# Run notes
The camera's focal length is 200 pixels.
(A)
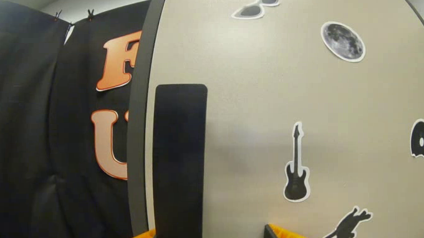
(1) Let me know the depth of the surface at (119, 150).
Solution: ~0.694 metres
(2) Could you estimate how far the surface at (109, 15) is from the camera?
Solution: ~0.834 metres
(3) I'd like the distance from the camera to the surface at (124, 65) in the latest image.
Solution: ~0.745 metres
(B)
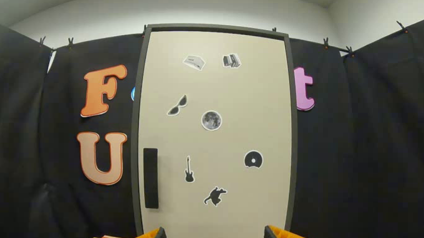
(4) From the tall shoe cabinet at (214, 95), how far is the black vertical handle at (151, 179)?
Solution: ~0.243 metres
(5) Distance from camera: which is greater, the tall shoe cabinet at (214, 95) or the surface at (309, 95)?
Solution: the surface at (309, 95)
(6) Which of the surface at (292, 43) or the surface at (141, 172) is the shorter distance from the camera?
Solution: the surface at (141, 172)
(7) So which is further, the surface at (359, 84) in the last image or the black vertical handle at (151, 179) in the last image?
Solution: the surface at (359, 84) in the last image
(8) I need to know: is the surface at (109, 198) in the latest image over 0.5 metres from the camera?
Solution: yes
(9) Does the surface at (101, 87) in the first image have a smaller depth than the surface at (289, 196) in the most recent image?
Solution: no
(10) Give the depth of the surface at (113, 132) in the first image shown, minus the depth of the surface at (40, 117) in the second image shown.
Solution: -0.188 metres
